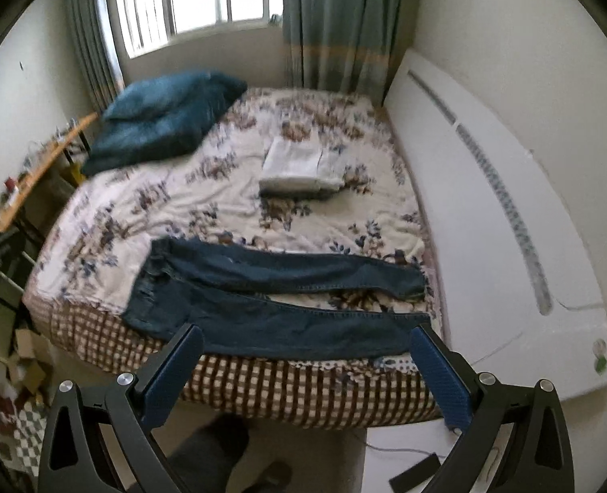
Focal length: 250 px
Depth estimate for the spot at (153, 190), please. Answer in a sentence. It's about 74.0 cm away.
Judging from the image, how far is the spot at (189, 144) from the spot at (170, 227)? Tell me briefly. approx 37.8 cm
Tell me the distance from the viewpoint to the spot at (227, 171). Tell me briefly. Roughly 79.0 cm.
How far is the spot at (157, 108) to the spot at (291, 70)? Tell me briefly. Straight line: 97.8 cm.
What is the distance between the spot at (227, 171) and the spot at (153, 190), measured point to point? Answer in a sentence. They're about 27.7 cm apart.
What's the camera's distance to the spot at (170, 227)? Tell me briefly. 65.7 cm from the camera.
